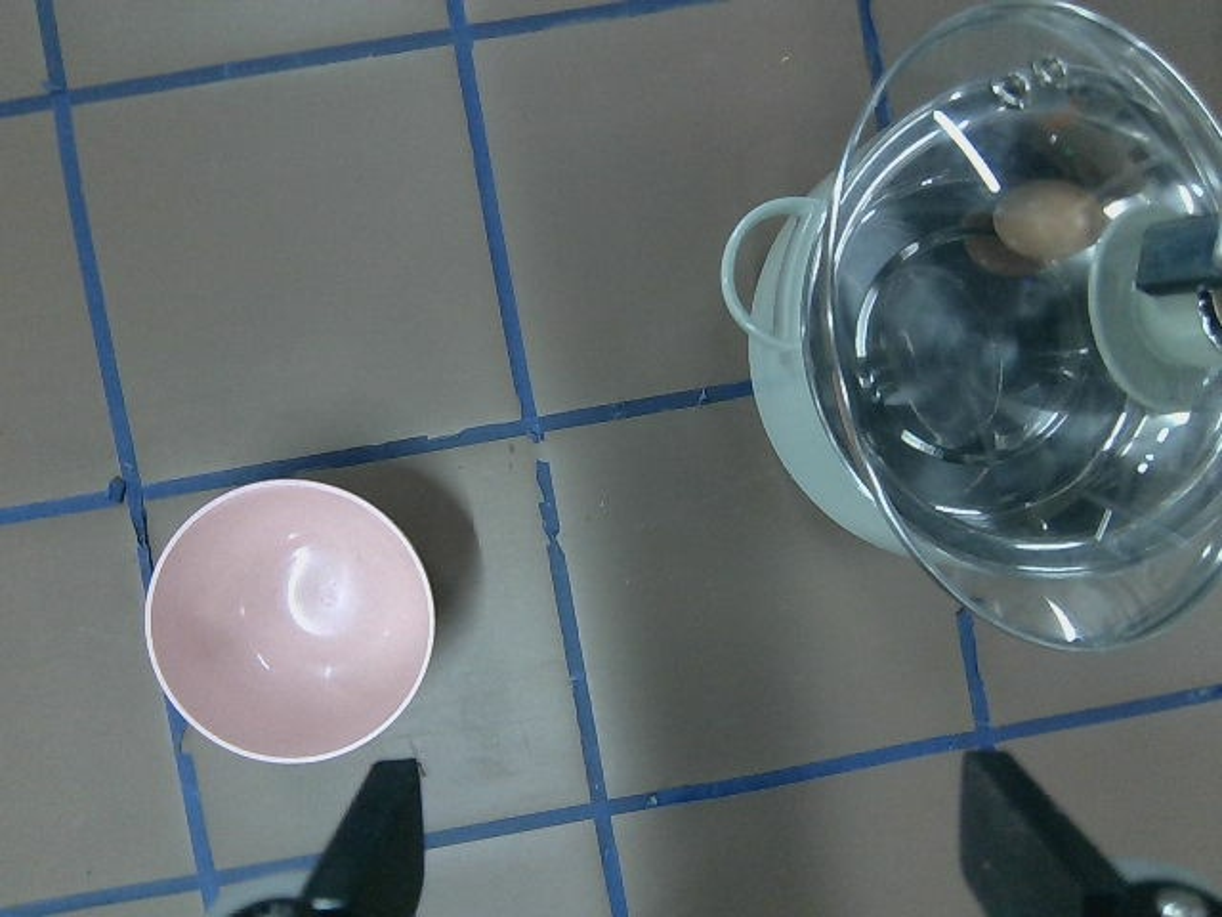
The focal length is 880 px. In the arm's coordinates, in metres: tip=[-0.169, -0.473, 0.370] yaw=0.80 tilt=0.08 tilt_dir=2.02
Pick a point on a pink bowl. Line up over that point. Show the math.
Pink bowl: pixel (291, 597)
Where the gripper would land: (621, 537)
Error right in the picture ≈ -0.193 m
Error up in the picture ≈ -0.031 m
Picture right, in the arm's axes = (cos(yaw), sin(yaw)) = (cos(0.80), sin(0.80)) = (0.697, 0.717)
Picture up, in the arm's axes = (-sin(yaw), cos(yaw)) = (-0.717, 0.697)
Move = error right × picture right + error up × picture up = -0.193 × (0.697, 0.717) + (-0.031) × (-0.717, 0.697) = (-0.112, -0.160) m
New position = tip + move = (-0.169, -0.473) + (-0.112, -0.160) = (-0.281, -0.633) m
Distance to move = √((-0.112)² + (-0.160)²) = 0.195 m
Already lined up (within 0.02 m)? 0.195 ≥ 0.02, so no
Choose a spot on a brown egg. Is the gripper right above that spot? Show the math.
Brown egg: pixel (1045, 220)
Where the gripper would land: (621, 537)
Error right in the picture ≈ 0.203 m
Error up in the picture ≈ 0.163 m
Picture right, in the arm's axes = (cos(yaw), sin(yaw)) = (cos(0.80), sin(0.80)) = (0.697, 0.717)
Picture up, in the arm's axes = (-sin(yaw), cos(yaw)) = (-0.717, 0.697)
Move = error right × picture right + error up × picture up = 0.203 × (0.697, 0.717) + 0.163 × (-0.717, 0.697) = (0.025, 0.259) m
New position = tip + move = (-0.169, -0.473) + (0.025, 0.259) = (-0.144, -0.214) m
Distance to move = √(0.025² + 0.259²) = 0.260 m
Lined up (within 0.02 m)? 0.260 ≥ 0.02, so no
